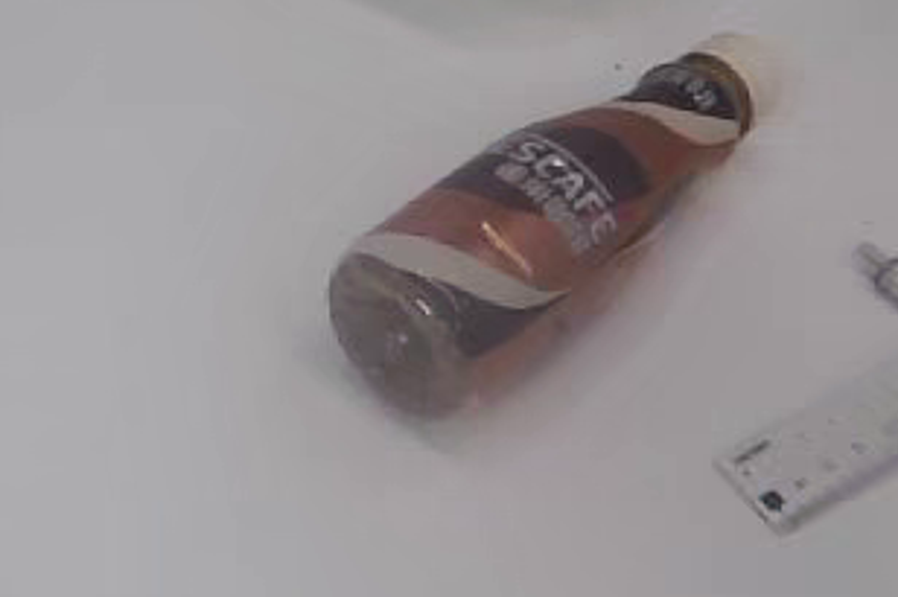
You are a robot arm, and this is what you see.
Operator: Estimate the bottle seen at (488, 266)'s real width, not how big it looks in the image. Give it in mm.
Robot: Maybe 47 mm.
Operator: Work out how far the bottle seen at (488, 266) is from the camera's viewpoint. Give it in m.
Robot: It's 0.384 m away.
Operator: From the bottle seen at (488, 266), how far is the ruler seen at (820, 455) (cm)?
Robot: My estimate is 11.4 cm.
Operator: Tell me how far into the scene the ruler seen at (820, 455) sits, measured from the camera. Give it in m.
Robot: The depth is 0.411 m.
